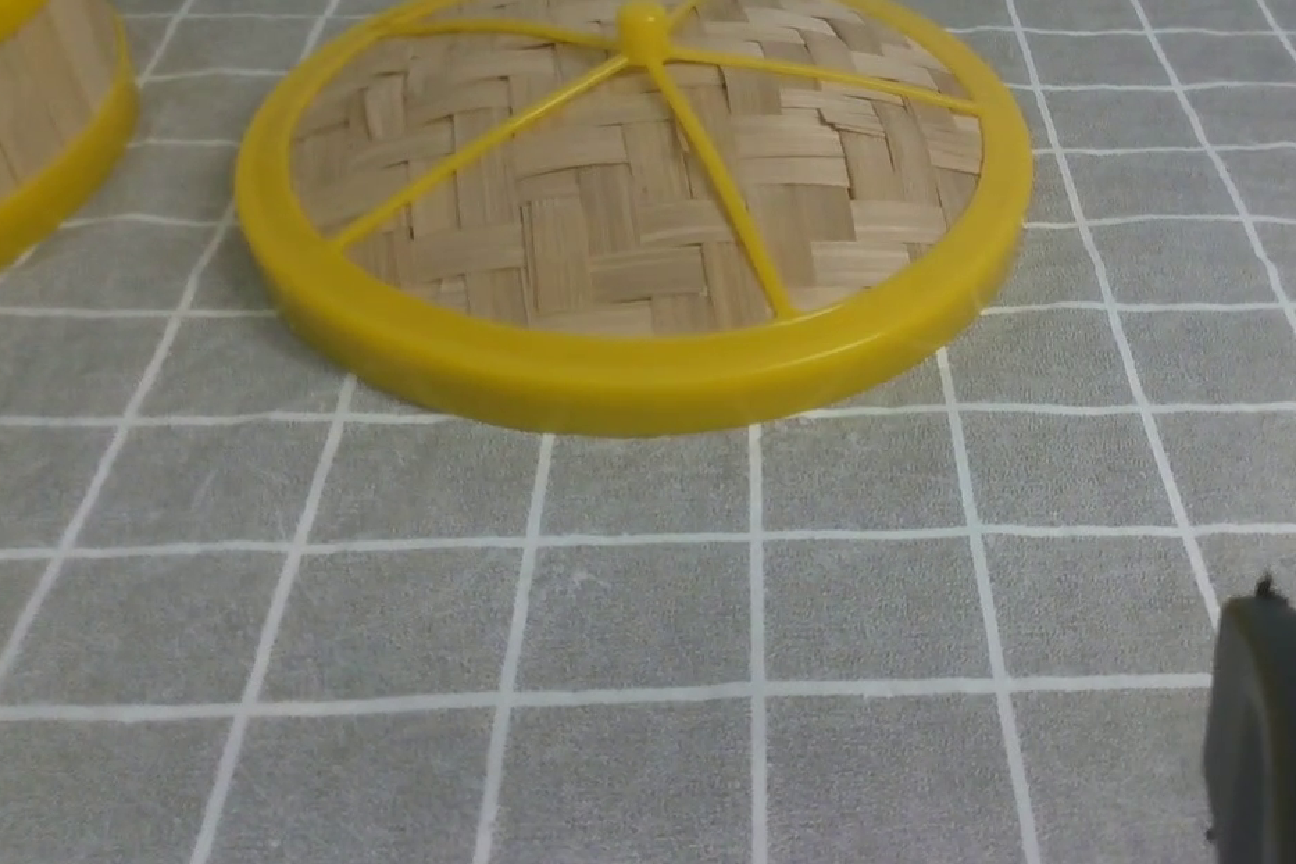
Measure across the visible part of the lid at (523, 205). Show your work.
True size ≈ 21.2 cm
Endpoints: (245, 231), (1032, 160)
Apparent size = sqrt((1032 - 245)^2 + (231 - 160)^2) = 790 px
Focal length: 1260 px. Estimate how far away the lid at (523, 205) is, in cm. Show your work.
Distance = focal length * true size / apparent size = 1260 * 21.2 / 790 = 33.8 cm
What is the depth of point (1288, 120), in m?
0.417
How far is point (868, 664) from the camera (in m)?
0.258
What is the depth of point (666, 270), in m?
0.307
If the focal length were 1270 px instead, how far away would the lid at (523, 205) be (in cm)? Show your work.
Distance = focal length * true size / apparent size = 1270 * 21.2 / 790 = 34.1 cm
